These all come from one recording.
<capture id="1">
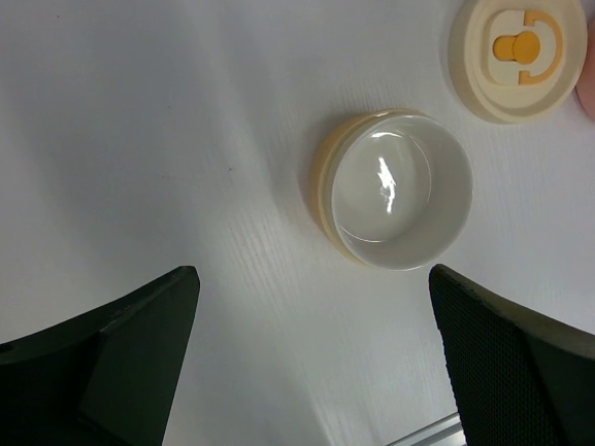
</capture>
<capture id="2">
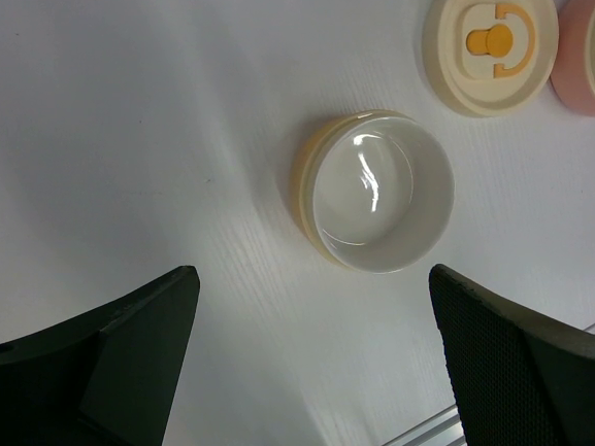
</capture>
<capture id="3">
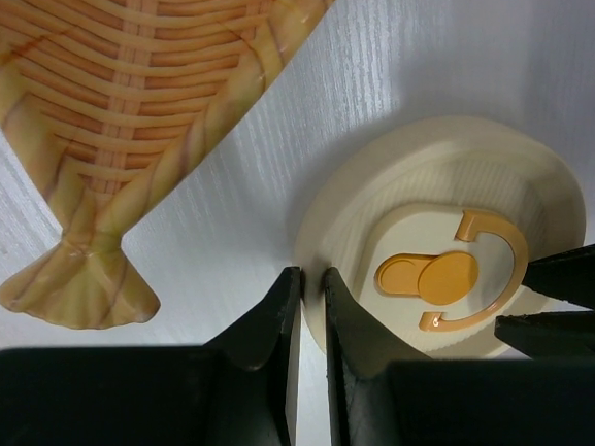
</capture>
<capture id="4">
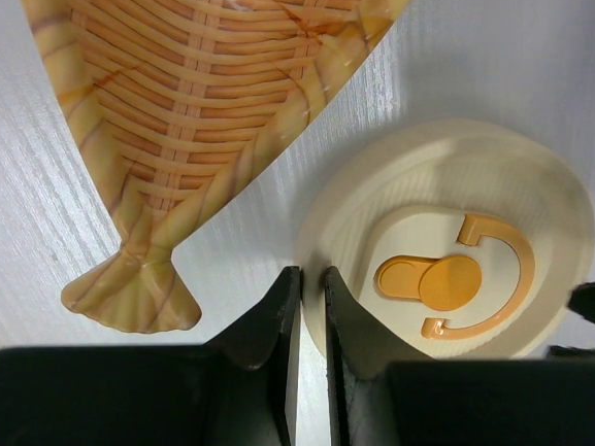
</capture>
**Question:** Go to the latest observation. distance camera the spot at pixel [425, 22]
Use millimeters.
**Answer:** About 127 millimeters

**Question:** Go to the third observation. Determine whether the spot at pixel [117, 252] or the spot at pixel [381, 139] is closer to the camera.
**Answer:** The spot at pixel [117, 252]

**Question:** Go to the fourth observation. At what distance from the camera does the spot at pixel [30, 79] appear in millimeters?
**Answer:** About 122 millimeters

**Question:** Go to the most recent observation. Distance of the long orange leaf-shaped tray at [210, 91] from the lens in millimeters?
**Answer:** About 109 millimeters

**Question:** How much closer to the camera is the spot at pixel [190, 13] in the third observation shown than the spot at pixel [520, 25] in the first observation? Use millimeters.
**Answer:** 209 millimeters

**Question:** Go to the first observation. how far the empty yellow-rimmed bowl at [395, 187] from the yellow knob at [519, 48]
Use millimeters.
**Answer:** About 146 millimeters

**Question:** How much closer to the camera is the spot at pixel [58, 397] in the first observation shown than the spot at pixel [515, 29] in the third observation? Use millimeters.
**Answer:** 59 millimeters

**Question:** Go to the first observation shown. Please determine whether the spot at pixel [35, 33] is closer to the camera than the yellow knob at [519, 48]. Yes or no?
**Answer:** Yes

